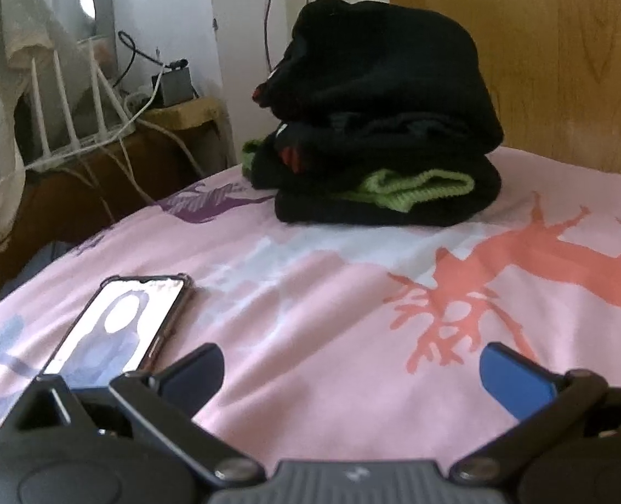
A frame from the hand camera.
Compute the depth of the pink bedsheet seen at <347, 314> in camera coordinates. 0.213 meters
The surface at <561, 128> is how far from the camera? 0.399 meters
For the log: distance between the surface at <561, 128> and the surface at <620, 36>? 0.138 meters
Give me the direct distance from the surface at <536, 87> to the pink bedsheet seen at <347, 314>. 0.384 meters
